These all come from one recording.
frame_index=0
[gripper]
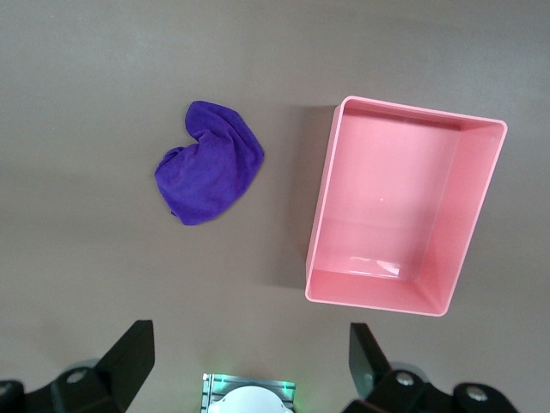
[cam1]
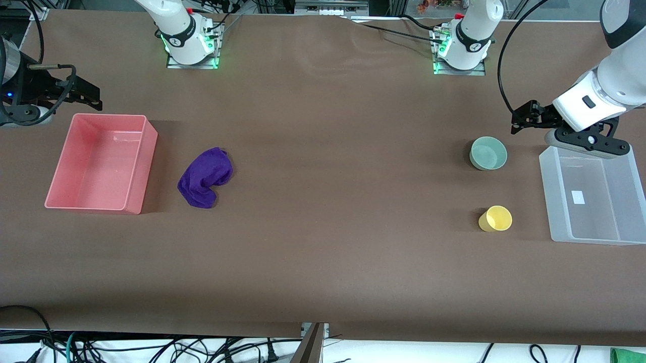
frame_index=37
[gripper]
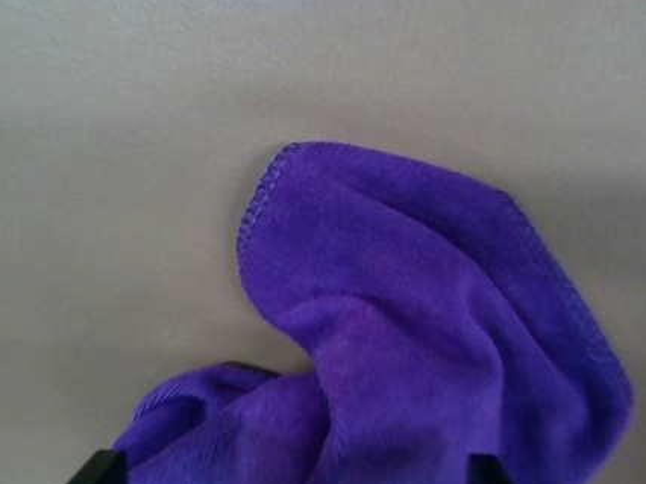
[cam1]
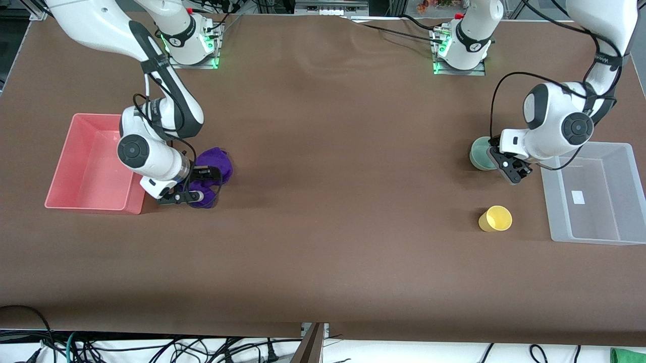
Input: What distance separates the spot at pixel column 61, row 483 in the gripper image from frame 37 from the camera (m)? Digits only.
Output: 0.22
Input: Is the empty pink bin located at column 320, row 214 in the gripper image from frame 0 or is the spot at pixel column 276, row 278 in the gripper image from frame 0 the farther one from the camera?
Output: spot at pixel column 276, row 278 in the gripper image from frame 0
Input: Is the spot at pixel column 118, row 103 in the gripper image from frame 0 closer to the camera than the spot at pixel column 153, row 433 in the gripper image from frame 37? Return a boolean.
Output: False
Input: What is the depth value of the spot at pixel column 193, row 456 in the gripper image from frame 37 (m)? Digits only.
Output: 0.18
